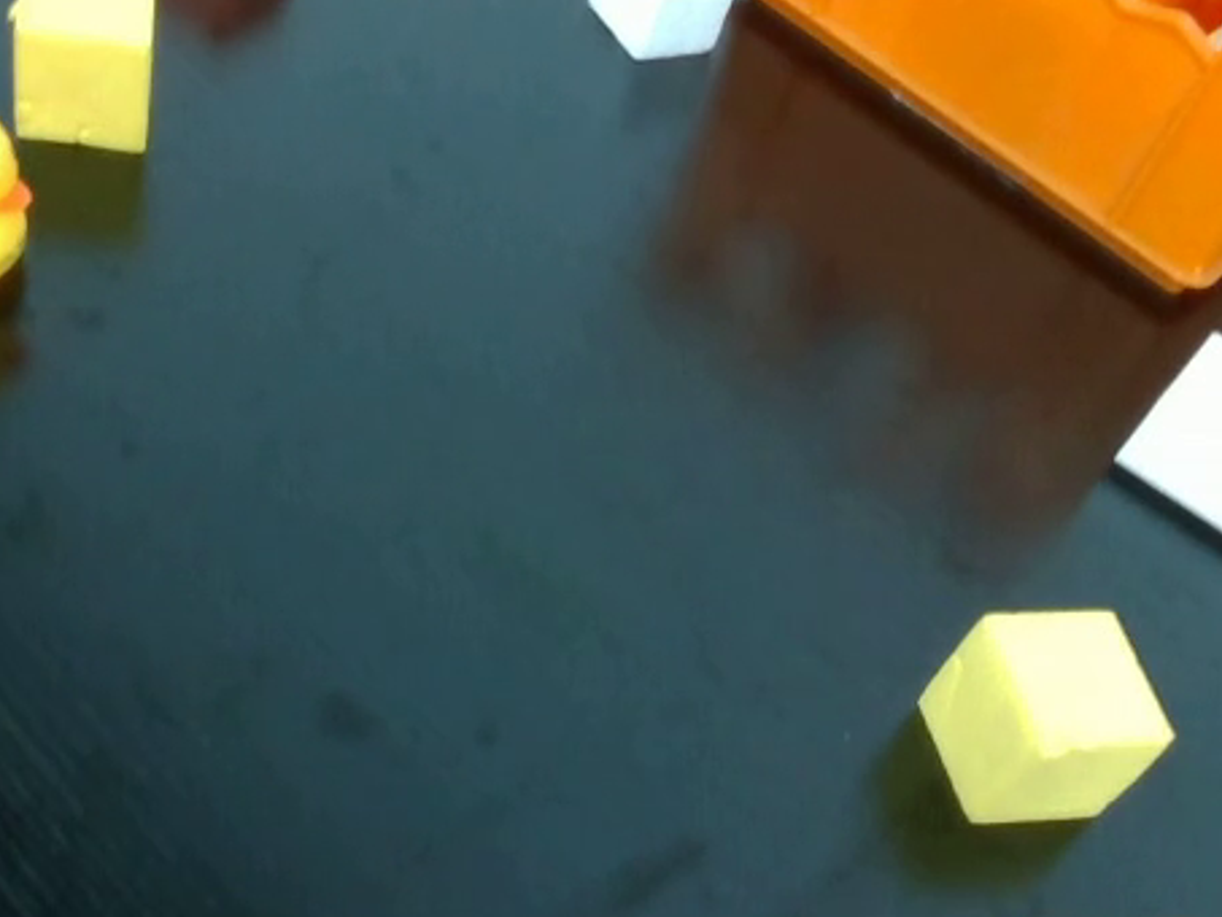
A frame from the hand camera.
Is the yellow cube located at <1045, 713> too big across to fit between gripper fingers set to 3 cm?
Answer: Yes
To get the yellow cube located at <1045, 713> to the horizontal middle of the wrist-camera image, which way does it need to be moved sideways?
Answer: Left
